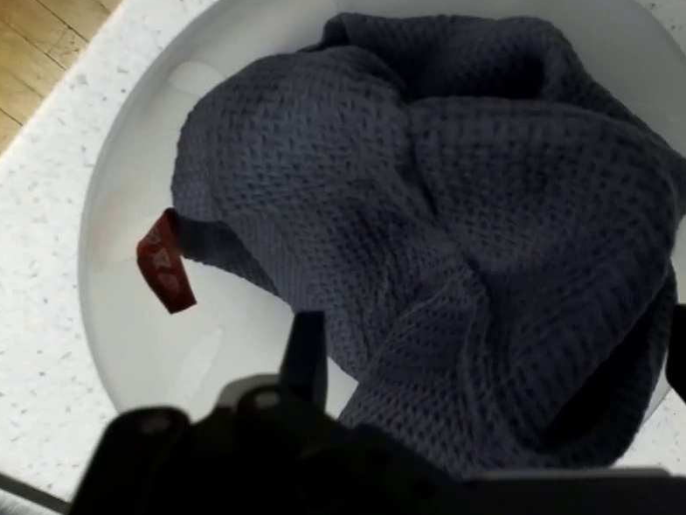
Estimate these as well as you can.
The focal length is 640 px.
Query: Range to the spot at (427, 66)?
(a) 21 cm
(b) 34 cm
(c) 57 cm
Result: a
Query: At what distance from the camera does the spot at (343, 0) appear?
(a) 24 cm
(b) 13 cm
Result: a
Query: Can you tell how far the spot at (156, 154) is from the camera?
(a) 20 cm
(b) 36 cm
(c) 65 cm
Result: a
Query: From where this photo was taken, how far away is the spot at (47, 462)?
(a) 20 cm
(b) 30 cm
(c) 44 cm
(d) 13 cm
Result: b
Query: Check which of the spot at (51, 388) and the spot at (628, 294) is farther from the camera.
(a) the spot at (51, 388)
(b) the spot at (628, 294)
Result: a
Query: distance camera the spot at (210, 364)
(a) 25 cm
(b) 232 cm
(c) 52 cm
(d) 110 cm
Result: a
